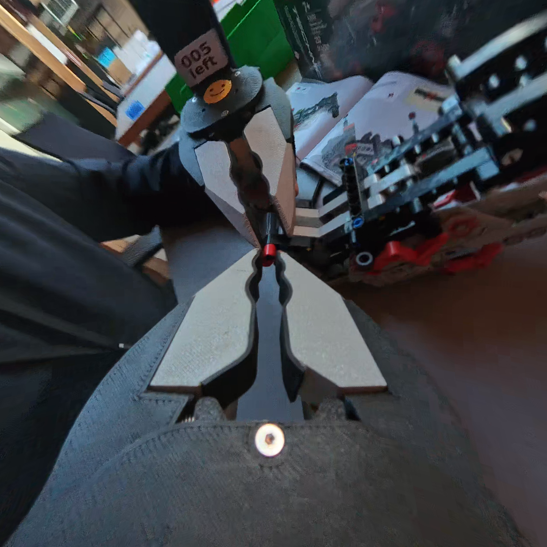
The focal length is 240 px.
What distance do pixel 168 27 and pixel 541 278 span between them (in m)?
0.273

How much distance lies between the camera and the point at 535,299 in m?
0.133

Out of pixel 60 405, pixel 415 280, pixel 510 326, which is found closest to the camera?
pixel 510 326

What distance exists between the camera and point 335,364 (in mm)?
70

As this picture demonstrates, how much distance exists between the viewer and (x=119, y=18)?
172.10 inches

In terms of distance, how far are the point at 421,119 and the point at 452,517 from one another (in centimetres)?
28.6

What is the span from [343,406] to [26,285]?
0.337 meters

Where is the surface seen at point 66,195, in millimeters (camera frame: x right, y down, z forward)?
(-303, -113, 346)

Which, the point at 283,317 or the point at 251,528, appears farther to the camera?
the point at 283,317

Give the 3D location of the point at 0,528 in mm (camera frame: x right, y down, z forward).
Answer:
(-205, 192, 173)

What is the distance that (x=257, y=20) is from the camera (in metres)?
0.419

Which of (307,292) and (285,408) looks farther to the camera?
(285,408)

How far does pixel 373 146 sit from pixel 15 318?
40.1cm

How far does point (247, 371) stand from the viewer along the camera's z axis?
72mm

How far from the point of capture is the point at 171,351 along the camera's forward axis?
7.2cm

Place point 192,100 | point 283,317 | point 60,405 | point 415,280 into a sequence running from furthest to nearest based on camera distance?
point 60,405
point 192,100
point 415,280
point 283,317

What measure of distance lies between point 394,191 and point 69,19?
23.195 feet

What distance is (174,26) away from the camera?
15.8 centimetres

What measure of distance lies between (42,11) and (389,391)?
714.4cm

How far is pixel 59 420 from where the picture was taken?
227 millimetres

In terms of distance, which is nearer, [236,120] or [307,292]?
[307,292]

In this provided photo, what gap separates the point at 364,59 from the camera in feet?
0.927

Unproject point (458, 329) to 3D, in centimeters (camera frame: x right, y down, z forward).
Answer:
(11.0, 3.4, 14.5)
